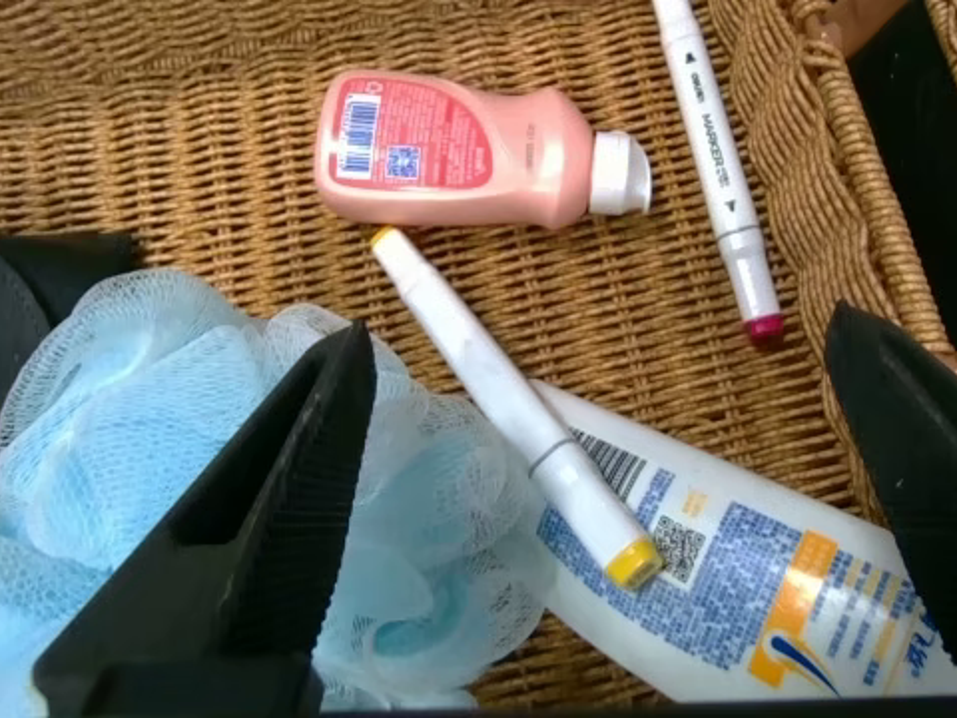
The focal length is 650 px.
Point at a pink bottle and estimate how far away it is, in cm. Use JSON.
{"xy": [443, 152], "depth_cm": 21.7}
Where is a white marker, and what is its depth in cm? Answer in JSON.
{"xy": [581, 495], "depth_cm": 16.7}
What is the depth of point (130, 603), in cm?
6.7
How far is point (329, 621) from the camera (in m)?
0.120
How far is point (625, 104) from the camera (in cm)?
25.3
